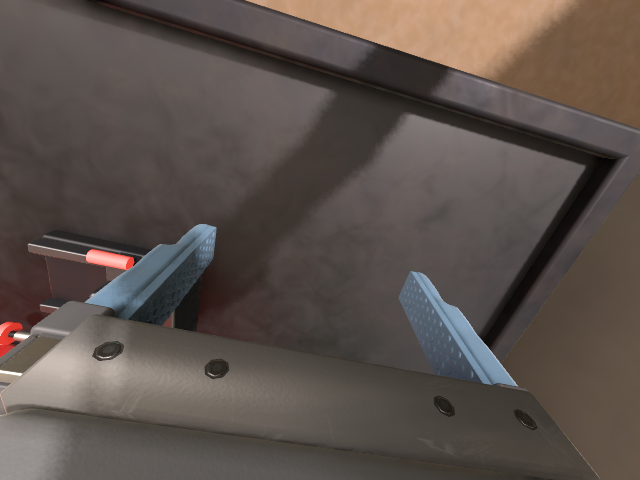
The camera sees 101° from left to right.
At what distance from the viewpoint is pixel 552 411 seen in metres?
1.185

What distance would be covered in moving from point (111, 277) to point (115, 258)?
0.150ft

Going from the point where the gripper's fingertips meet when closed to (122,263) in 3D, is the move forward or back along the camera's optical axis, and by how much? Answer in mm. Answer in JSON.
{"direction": "forward", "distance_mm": 159}

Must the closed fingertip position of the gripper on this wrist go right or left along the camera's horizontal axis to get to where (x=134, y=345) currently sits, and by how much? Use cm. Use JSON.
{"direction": "left", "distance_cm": 3.4}

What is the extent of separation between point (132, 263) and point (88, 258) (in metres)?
0.043

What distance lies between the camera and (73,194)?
380 millimetres

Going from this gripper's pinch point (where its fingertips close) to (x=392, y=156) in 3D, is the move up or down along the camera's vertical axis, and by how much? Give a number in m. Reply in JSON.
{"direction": "up", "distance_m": 0.129}

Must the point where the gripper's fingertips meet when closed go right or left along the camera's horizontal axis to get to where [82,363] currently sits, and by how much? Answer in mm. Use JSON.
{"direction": "left", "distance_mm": 39}

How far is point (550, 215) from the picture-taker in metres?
0.404

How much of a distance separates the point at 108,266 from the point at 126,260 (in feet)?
0.138

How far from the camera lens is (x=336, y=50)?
0.291 metres

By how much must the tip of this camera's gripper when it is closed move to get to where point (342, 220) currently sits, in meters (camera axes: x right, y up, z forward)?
(0.038, 0.044, 0.250)

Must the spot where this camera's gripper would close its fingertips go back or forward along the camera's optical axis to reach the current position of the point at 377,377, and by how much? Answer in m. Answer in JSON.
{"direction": "back", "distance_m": 0.090}

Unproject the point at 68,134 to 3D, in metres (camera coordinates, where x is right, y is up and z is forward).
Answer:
(-0.331, 0.139, 0.348)

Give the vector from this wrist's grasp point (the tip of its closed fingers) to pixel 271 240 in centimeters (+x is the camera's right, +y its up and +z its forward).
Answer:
(-7.2, 1.3, 26.1)

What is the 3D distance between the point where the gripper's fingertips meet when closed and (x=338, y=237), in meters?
0.264

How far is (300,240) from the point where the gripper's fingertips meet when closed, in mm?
264

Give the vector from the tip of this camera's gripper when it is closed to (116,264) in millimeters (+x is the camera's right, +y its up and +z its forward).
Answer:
(-235, -15, 159)

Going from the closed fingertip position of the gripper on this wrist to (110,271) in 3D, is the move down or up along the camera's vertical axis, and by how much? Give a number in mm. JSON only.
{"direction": "down", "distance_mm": 26}

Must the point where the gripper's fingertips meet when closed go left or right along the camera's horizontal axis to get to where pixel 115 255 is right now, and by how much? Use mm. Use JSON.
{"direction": "left", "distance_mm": 239}
